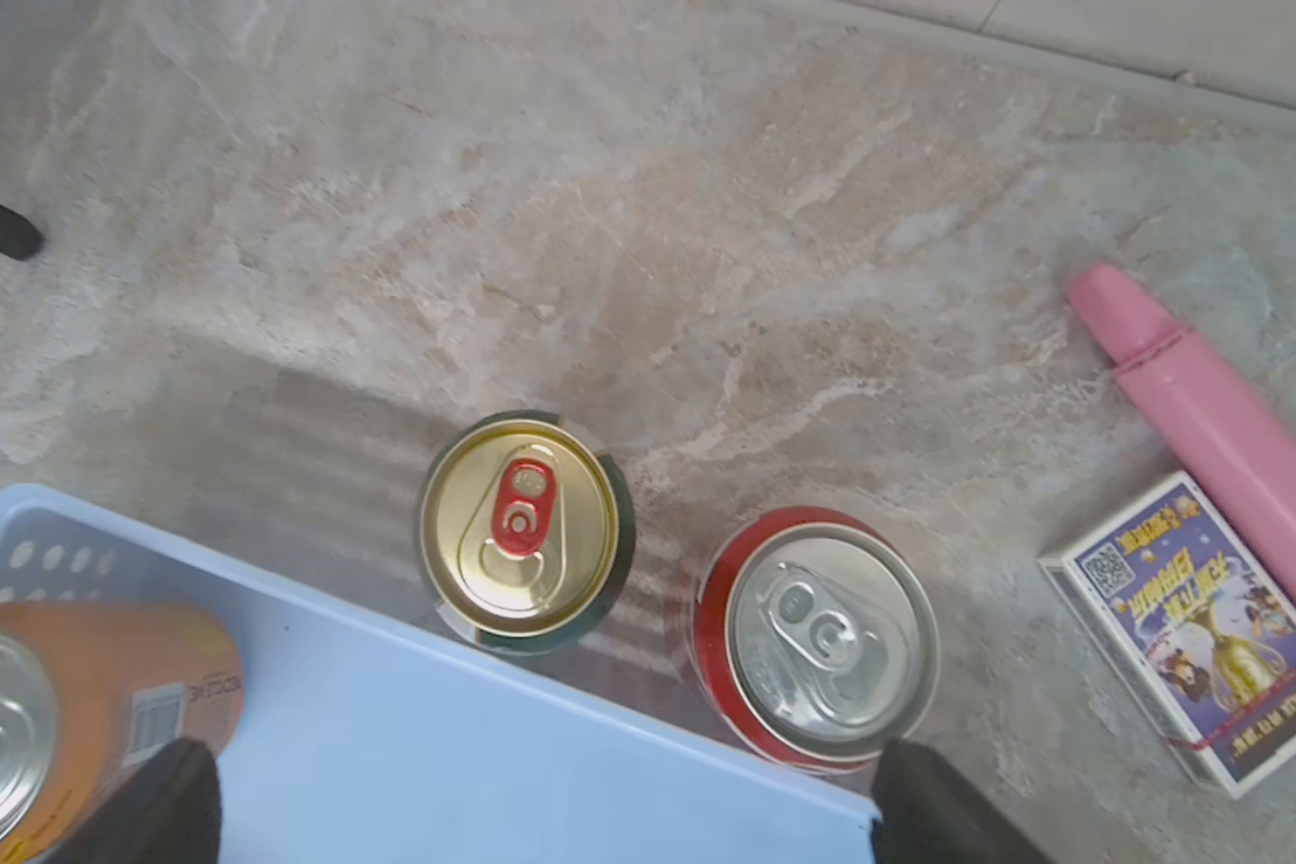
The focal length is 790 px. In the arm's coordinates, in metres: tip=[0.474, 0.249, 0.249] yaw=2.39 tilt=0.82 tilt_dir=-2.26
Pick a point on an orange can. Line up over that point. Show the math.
Orange can: pixel (20, 712)
Going straight down, the gripper lands at: (582, 693)
Gap right in the image ~ -0.151 m
Gap up in the image ~ -0.004 m
Image right, in the arm's axes = (cos(yaw), sin(yaw)) = (cos(2.39), sin(2.39)) = (-0.731, 0.683)
Image up, in the arm's axes = (-sin(yaw), cos(yaw)) = (-0.683, -0.731)
Move = gap right * image right + gap up * image up = -0.151 * (-0.731, 0.683) + (-0.004) * (-0.683, -0.731) = (0.113, -0.100) m
Goal = tip + move = (0.474, 0.249) + (0.113, -0.100) = (0.587, 0.149) m
Distance to move = sqrt(0.113**2 + (-0.100)**2) = 0.151 m
Lined up already (within 0.02 m)? 0.151 >= 0.02, so no
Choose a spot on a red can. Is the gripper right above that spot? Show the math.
Red can: pixel (799, 620)
Going straight down, the gripper lands at: (582, 693)
Gap right in the image ~ 0.059 m
Gap up in the image ~ 0.019 m
Image right, in the arm's axes = (cos(yaw), sin(yaw)) = (cos(2.39), sin(2.39)) = (-0.731, 0.683)
Image up, in the arm's axes = (-sin(yaw), cos(yaw)) = (-0.683, -0.731)
Move = gap right * image right + gap up * image up = 0.059 * (-0.731, 0.683) + 0.019 * (-0.683, -0.731) = (-0.056, 0.026) m
Goal = tip + move = (0.474, 0.249) + (-0.056, 0.026) = (0.418, 0.275) m
Distance to move = sqrt((-0.056)**2 + 0.026**2) = 0.062 m
Lined up (within 0.02 m)? 0.062 >= 0.02, so no
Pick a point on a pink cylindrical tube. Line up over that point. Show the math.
Pink cylindrical tube: pixel (1259, 469)
Going straight down, the gripper lands at: (582, 693)
Gap right in the image ~ 0.249 m
Gap up in the image ~ 0.071 m
Image right, in the arm's axes = (cos(yaw), sin(yaw)) = (cos(2.39), sin(2.39)) = (-0.731, 0.683)
Image up, in the arm's axes = (-sin(yaw), cos(yaw)) = (-0.683, -0.731)
Move = gap right * image right + gap up * image up = 0.249 * (-0.731, 0.683) + 0.071 * (-0.683, -0.731) = (-0.231, 0.118) m
Goal = tip + move = (0.474, 0.249) + (-0.231, 0.118) = (0.243, 0.367) m
Distance to move = sqrt((-0.231)**2 + 0.118**2) = 0.259 m
Lined up already (within 0.02 m)? 0.259 >= 0.02, so no
